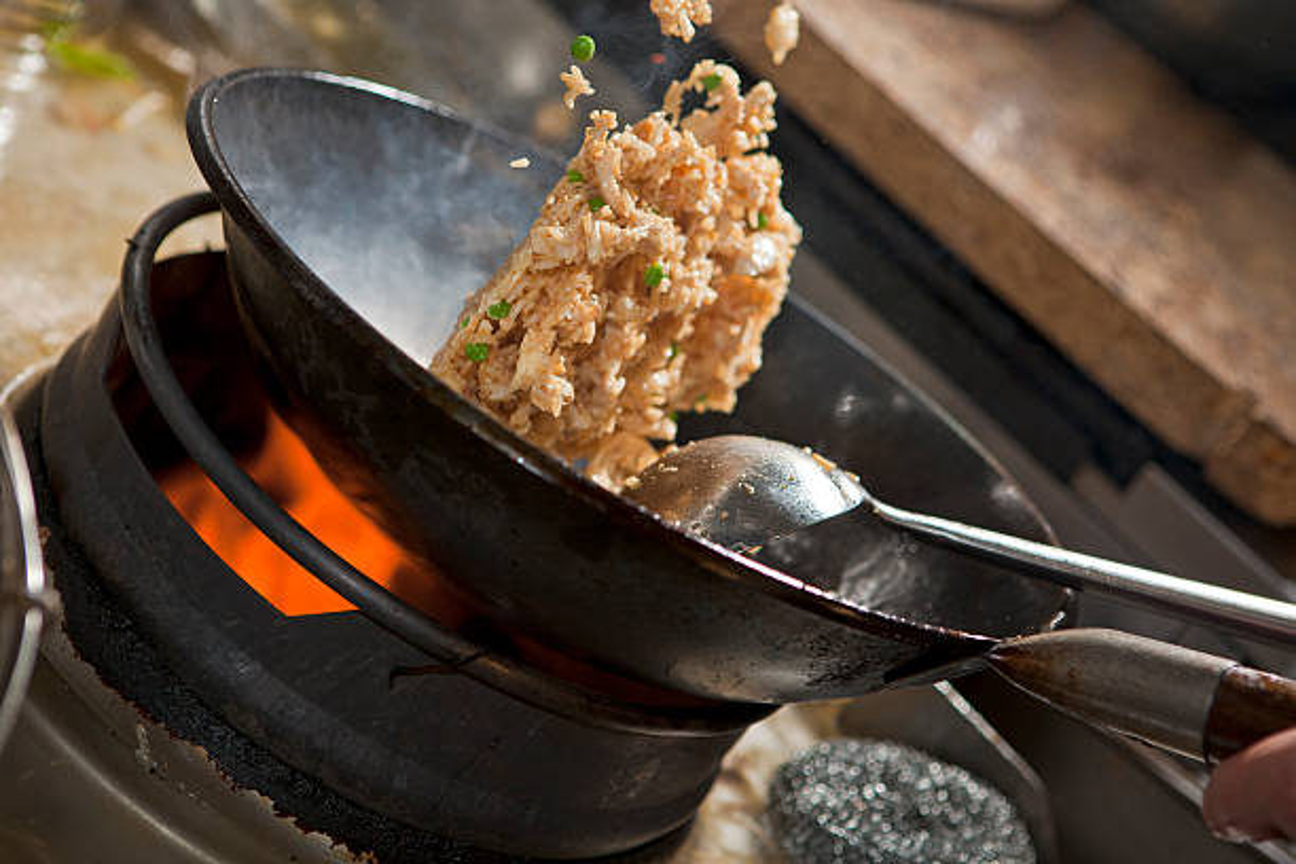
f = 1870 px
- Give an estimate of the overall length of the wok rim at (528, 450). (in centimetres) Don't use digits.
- Thirty-one centimetres.
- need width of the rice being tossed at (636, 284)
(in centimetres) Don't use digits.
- Ten centimetres.
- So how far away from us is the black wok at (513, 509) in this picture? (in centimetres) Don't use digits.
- Sixty-two centimetres.
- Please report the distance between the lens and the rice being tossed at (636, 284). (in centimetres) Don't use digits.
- Seventy-two centimetres.
